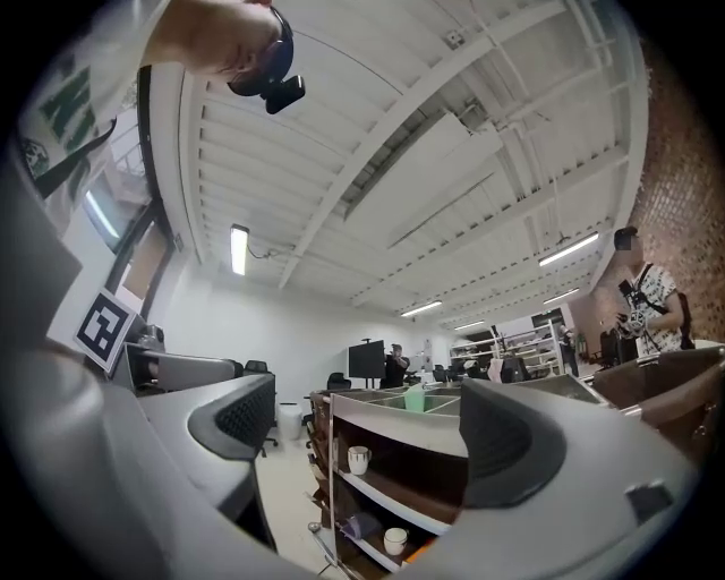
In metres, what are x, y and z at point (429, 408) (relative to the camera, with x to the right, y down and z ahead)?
(0.238, 0.417, 0.519)

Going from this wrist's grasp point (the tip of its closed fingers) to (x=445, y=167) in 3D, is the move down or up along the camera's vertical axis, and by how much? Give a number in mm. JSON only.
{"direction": "up", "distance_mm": 1078}

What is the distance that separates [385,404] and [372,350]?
2.932 metres

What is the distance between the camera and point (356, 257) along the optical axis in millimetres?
2896

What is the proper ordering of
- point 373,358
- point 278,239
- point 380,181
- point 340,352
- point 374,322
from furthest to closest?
1. point 374,322
2. point 340,352
3. point 373,358
4. point 278,239
5. point 380,181

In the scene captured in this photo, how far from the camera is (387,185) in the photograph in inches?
52.89

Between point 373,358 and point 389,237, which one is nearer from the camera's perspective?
point 389,237

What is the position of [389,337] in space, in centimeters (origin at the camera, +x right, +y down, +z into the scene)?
(76.3, 132.7, 489.8)

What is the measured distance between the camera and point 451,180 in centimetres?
124.3

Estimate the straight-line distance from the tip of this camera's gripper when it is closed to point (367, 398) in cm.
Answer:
73.6

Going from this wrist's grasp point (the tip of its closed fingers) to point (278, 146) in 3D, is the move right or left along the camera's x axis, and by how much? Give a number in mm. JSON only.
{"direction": "left", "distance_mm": 800}

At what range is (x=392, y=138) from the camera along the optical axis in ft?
3.981

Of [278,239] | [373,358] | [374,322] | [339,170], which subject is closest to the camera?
[339,170]

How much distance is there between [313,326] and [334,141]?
11.244 feet

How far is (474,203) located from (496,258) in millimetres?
1625

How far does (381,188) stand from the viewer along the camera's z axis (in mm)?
1380

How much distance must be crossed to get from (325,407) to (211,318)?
10.843ft

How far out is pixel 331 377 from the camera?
2.731 m

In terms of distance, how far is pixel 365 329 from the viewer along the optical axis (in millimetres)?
4537

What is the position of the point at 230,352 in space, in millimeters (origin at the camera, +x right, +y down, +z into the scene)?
(-2458, 1130, 2603)

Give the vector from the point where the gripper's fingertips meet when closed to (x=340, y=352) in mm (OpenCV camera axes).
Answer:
(-535, 1398, 3808)

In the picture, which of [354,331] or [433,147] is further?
[354,331]

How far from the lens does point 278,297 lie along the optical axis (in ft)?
11.530

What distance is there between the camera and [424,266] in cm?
280.2

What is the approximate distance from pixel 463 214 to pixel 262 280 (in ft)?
12.689

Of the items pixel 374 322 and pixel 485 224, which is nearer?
pixel 485 224

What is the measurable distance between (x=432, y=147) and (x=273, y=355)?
388.1 centimetres
